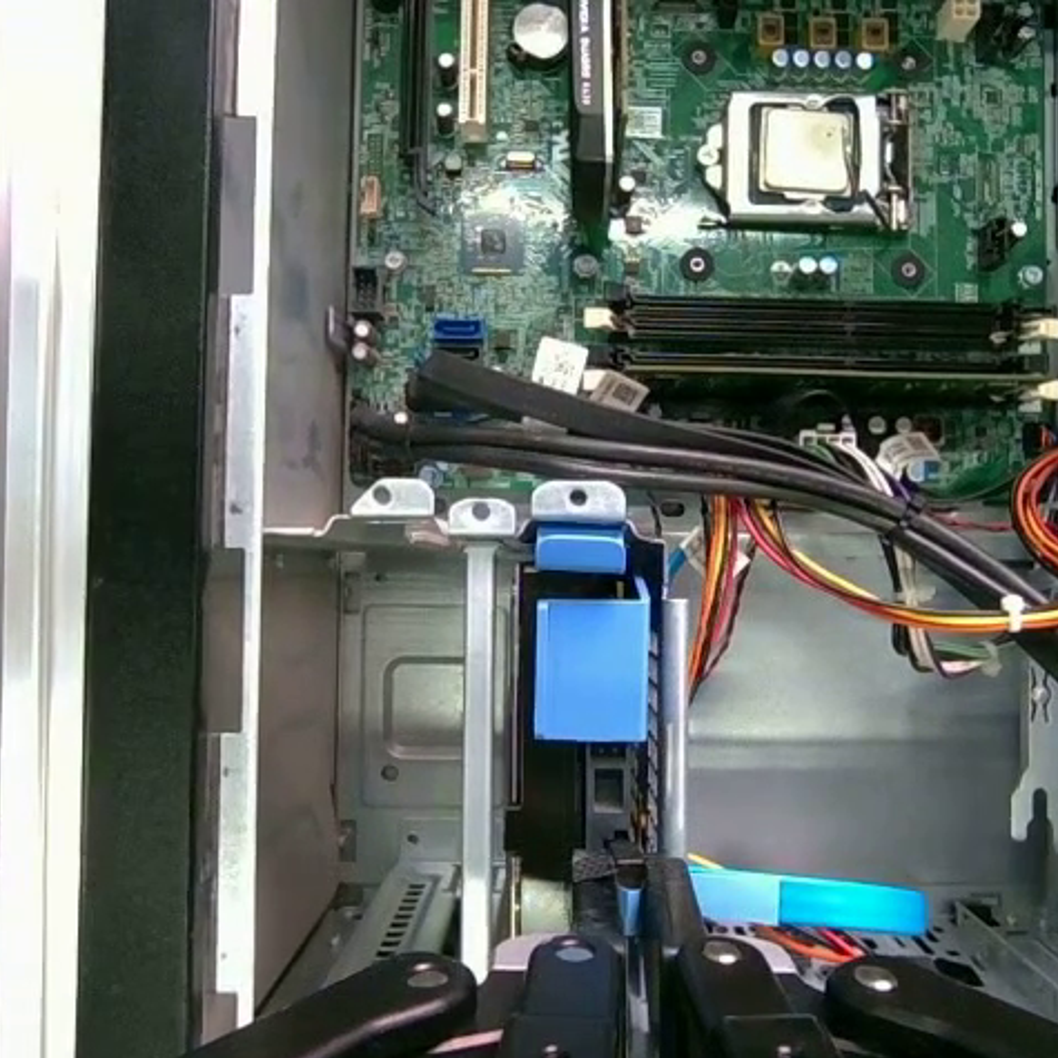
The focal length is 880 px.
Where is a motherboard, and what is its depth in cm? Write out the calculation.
Pixel: (733, 210)
Edge pixels: (352, 214), (1044, 243)
Span in the image = sqrt((1044 - 352)^2 + (243 - 214)^2) = 693 px
Real span: about 24.6 cm
Depth = focal length * real span / span in the image = 880 * 24.6 / 693 = 31.2 cm
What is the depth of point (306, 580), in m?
0.271
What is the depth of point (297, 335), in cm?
25.3
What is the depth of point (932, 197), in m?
0.313
